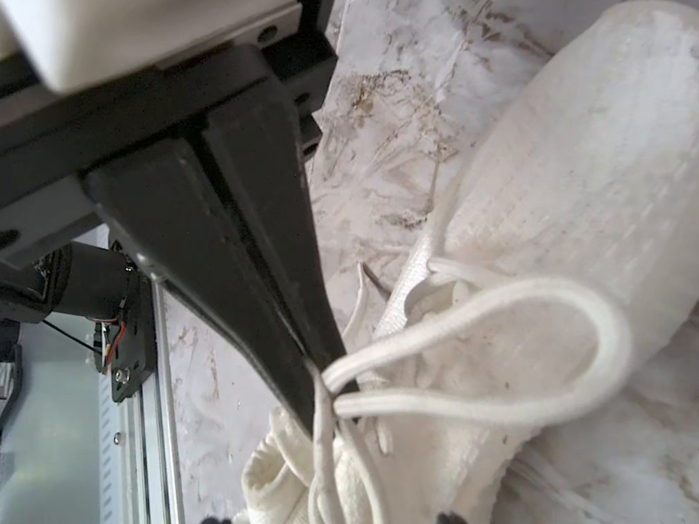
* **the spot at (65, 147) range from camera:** 9 cm
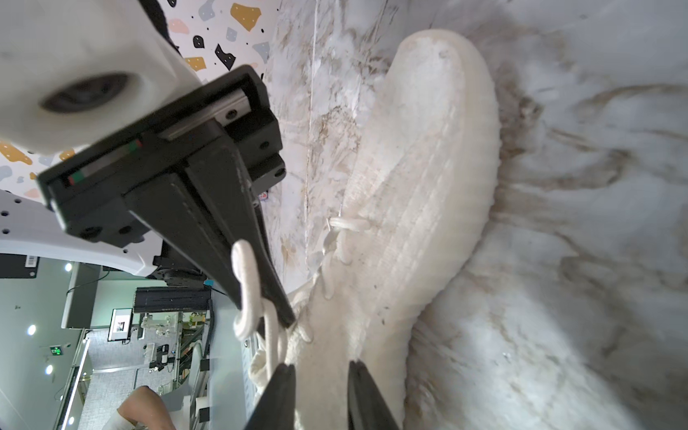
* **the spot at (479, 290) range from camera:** 13 cm
